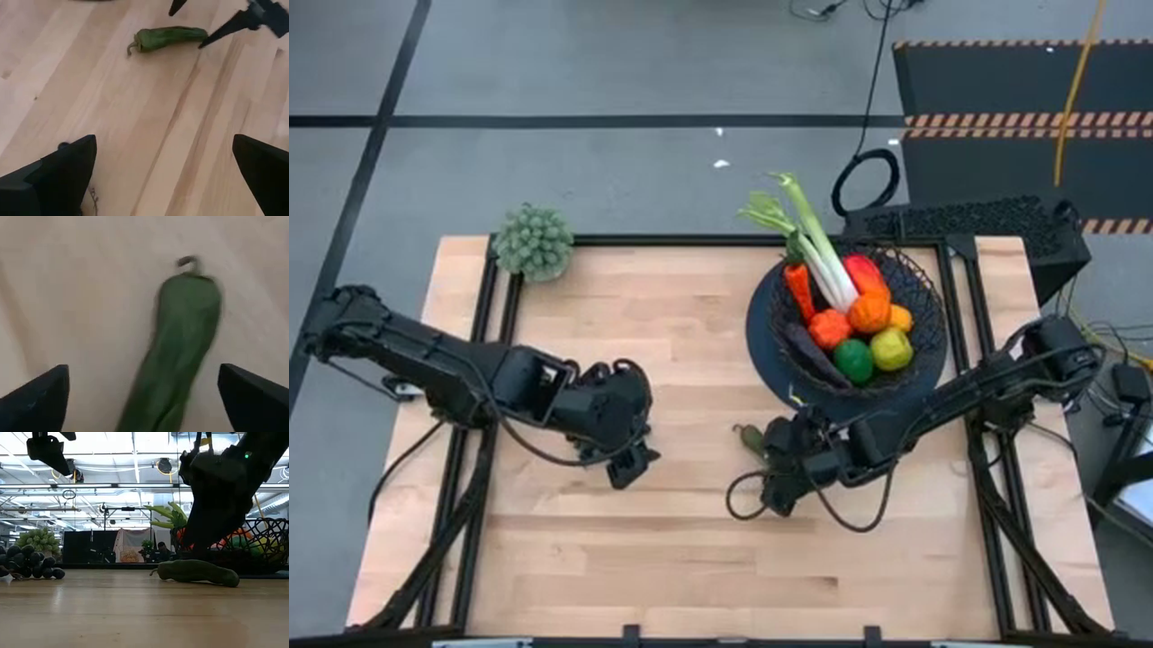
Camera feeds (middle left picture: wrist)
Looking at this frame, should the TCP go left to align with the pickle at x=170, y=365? no
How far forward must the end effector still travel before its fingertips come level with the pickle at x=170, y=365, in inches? About 0.7 inches.
